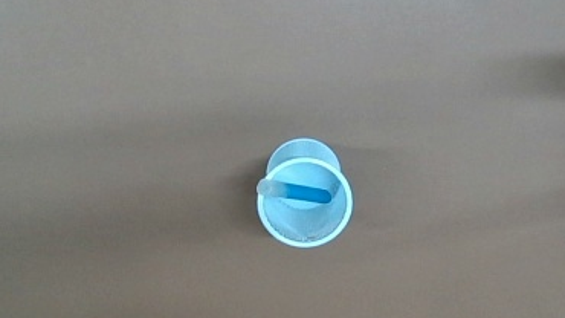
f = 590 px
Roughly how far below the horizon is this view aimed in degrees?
76
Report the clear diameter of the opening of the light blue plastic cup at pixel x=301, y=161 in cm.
8.1
